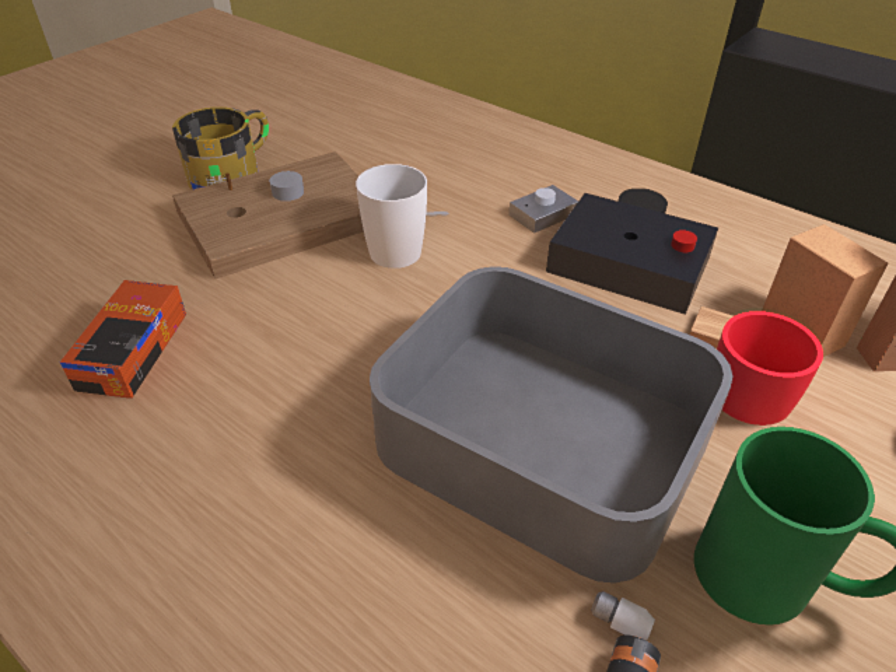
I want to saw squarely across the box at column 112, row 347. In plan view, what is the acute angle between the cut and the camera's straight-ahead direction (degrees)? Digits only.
81
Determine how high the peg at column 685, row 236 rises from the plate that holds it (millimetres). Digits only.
10
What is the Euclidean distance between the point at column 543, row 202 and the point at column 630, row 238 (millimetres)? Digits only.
108
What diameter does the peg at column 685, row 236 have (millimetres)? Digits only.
21
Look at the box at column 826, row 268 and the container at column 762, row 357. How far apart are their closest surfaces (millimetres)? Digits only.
38
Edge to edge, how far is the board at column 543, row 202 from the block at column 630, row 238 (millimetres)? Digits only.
12
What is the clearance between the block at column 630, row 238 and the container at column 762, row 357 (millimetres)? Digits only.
66
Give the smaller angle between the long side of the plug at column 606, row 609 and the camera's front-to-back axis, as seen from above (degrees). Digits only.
61
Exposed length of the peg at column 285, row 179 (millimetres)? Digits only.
16
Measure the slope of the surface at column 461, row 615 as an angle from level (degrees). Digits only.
0
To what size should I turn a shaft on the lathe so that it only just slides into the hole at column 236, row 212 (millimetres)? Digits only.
20
